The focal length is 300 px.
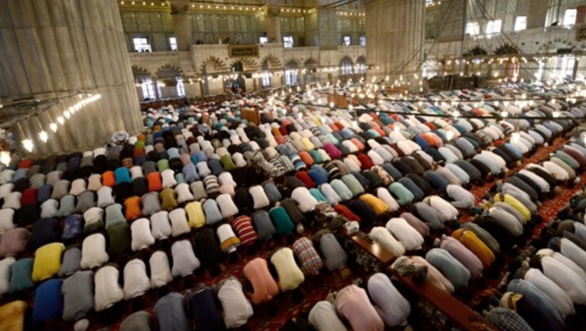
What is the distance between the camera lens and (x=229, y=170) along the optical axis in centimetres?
885

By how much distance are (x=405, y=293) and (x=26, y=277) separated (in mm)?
5775

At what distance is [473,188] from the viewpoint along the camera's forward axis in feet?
24.8

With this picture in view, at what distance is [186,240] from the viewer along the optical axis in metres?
5.35

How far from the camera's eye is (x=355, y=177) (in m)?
7.37

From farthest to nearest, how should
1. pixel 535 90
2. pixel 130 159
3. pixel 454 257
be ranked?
pixel 535 90 > pixel 130 159 > pixel 454 257

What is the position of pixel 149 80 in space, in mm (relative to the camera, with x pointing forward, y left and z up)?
(17178, 8051, 4806)

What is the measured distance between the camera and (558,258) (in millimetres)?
4287

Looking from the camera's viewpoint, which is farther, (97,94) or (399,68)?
(399,68)

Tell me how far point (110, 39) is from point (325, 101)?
9.26 m

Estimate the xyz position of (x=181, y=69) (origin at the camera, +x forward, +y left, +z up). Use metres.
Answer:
(22.34, 8.13, 7.03)

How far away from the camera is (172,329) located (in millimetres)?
3786

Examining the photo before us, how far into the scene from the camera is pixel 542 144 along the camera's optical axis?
966 centimetres

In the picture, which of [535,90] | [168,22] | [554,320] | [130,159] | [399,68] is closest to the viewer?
[554,320]

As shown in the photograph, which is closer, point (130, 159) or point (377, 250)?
point (377, 250)

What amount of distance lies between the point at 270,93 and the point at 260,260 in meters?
15.3

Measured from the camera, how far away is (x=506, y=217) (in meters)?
5.23

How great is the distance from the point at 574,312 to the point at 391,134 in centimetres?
722

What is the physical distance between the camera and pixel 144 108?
19.8 m

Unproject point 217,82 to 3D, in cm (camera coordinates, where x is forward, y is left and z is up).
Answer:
(2406, 598, 657)

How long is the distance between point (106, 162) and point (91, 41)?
14.4ft

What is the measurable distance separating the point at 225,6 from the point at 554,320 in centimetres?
2633

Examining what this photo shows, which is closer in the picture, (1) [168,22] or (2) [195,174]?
(2) [195,174]
